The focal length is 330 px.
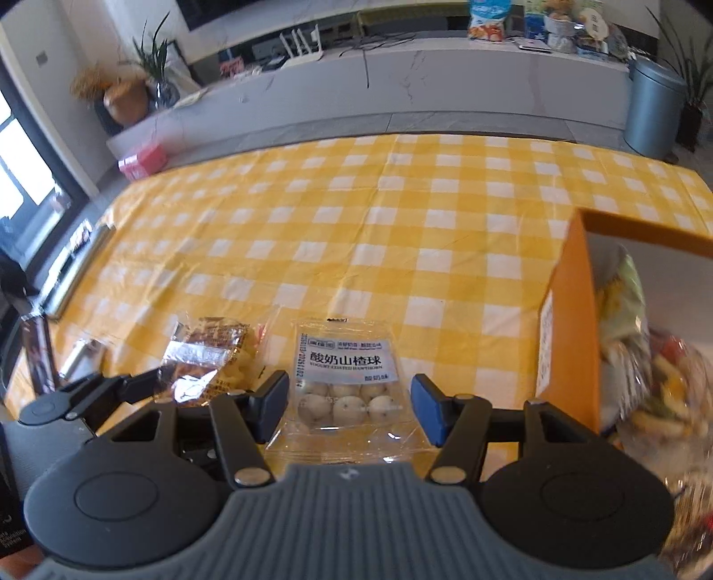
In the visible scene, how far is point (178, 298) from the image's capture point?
0.35 m

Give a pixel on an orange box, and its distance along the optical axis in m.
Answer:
[575,321], 0.139 m

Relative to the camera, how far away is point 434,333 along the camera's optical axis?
251 mm

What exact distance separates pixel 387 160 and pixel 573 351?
339 mm

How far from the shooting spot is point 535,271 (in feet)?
0.85

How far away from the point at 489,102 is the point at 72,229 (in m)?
2.72

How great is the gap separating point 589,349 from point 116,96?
97.33 inches

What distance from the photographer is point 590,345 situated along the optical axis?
0.12m

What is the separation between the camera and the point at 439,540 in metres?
0.04

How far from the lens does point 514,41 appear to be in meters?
0.98

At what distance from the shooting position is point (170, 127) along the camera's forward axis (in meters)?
1.62

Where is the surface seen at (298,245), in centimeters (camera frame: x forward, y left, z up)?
(34.4, 5.8, 5.8)

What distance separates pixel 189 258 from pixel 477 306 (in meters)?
0.34

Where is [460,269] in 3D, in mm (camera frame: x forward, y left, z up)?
(278, -92, 27)

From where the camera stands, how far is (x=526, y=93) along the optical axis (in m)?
1.05

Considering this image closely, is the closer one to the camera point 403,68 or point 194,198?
point 194,198

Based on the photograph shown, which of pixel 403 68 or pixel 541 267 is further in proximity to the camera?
pixel 403 68

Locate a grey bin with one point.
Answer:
(655, 107)

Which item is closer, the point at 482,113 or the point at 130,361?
the point at 130,361
